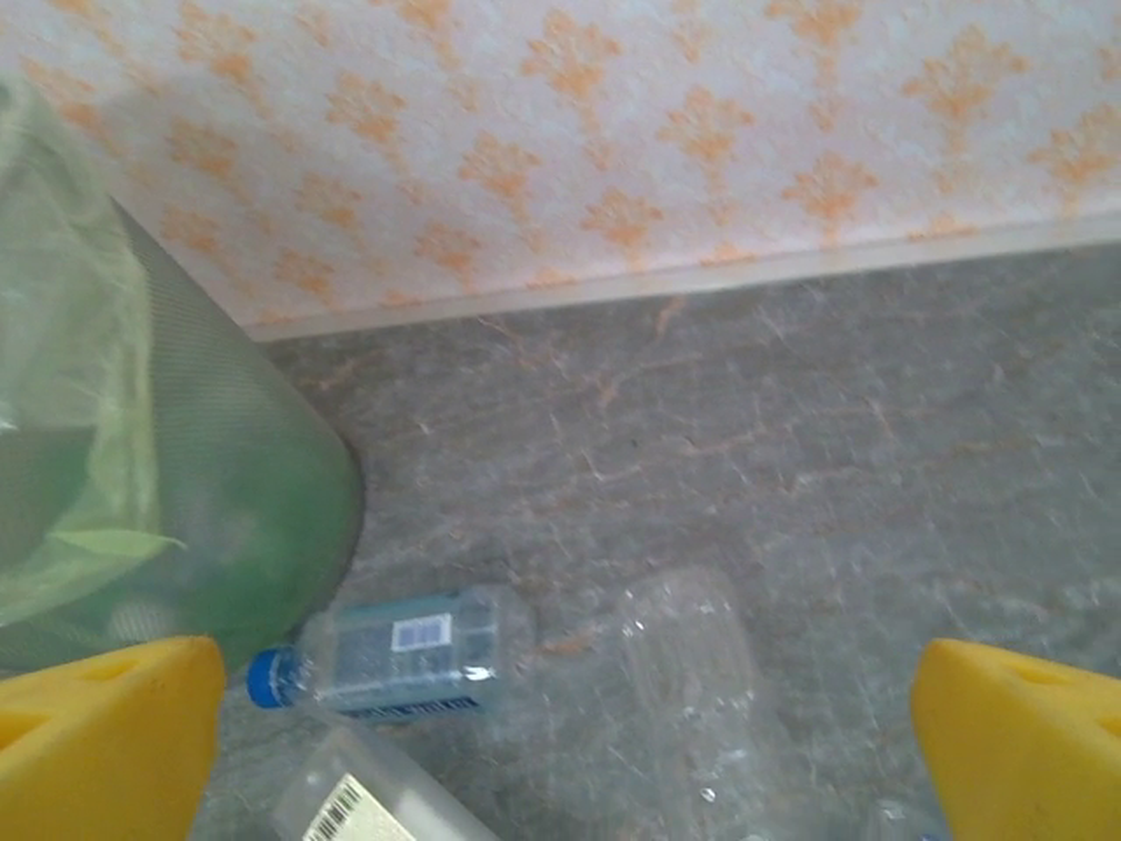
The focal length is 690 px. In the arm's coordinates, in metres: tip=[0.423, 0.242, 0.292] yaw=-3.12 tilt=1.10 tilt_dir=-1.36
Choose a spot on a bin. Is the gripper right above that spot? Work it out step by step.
Bin: pixel (160, 456)
Where the gripper would land: (769, 824)
Gap right in the image ≈ -0.235 m
Gap up in the image ≈ 0.139 m
Image right, in the arm's axes = (cos(yaw), sin(yaw)) = (cos(-3.12), sin(-3.12)) = (-1.000, -0.022)
Image up, in the arm's axes = (-sin(yaw), cos(yaw)) = (0.022, -1.000)
Move = gap right × image right + gap up × image up = -0.235 × (-1.000, -0.022) + 0.139 × (0.022, -1.000) = (0.238, -0.134) m
Target = tip + move = (0.423, 0.242) + (0.238, -0.134) = (0.661, 0.108) m
Distance to move = √(0.238² + (-0.134)²) = 0.273 m
Lined up (within 0.02 m)? 0.273 ≥ 0.02, so no
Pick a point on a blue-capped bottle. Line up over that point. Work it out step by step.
Blue-capped bottle: pixel (394, 654)
Where the gripper would land: (769, 824)
Gap right in the image ≈ -0.168 m
Gap up in the image ≈ 0.075 m
Image right, in the arm's axes = (cos(yaw), sin(yaw)) = (cos(-3.12), sin(-3.12)) = (-1.000, -0.022)
Image up, in the arm's axes = (-sin(yaw), cos(yaw)) = (0.022, -1.000)
Move = gap right × image right + gap up × image up = -0.168 × (-1.000, -0.022) + 0.075 × (0.022, -1.000) = (0.170, -0.071) m
Target = tip + move = (0.423, 0.242) + (0.170, -0.071) = (0.593, 0.171) m
Distance to move = √(0.170² + (-0.071)²) = 0.184 m
Lined up before the move (within 0.02 m)? 0.184 ≥ 0.02, so no
